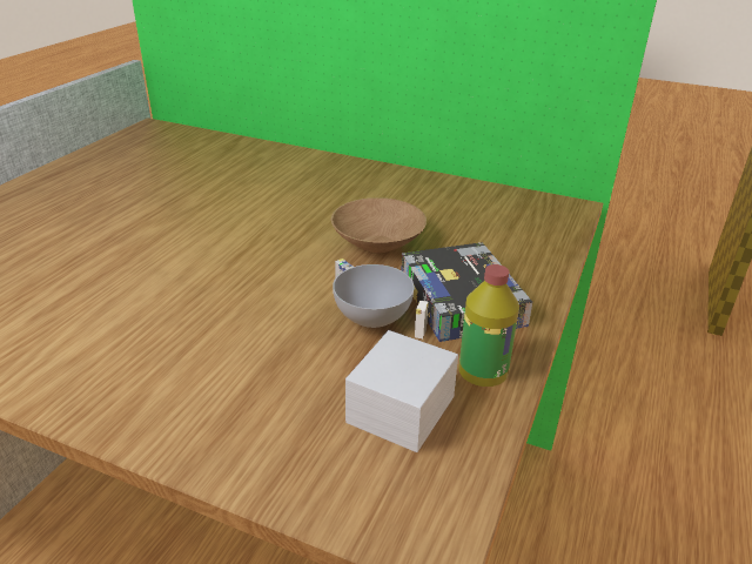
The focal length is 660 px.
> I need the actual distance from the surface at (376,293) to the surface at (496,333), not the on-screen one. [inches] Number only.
10.2
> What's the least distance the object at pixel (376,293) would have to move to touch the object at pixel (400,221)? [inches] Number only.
3.3
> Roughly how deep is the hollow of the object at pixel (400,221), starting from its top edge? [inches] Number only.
2.0
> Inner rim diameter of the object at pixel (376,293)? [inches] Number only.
4.7
